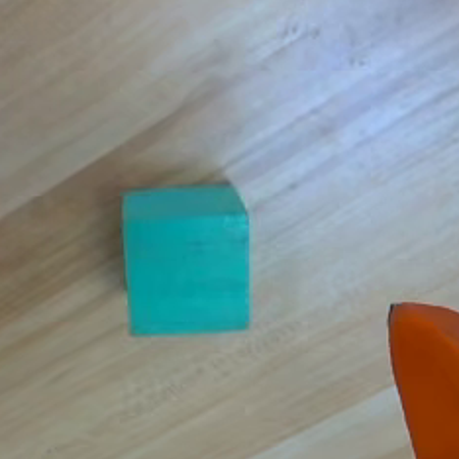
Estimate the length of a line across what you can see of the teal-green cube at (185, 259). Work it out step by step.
Physical size ~ 4.0 cm
Endpoints: (123, 263), (247, 257)
Apparent size = sqrt((247 - 123)**2 + (263 - 257)**2) = 124 px
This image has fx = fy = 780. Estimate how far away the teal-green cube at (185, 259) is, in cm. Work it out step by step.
Distance = focal length * physical size / apparent size = 780 * 4.0 / 124 = 25.2 cm
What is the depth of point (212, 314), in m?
0.256
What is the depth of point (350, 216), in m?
0.285
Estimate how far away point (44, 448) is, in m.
0.324
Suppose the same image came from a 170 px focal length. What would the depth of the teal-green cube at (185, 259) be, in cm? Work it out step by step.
Distance = focal length * physical size / apparent size = 170 * 4.0 / 124 = 5.5 cm
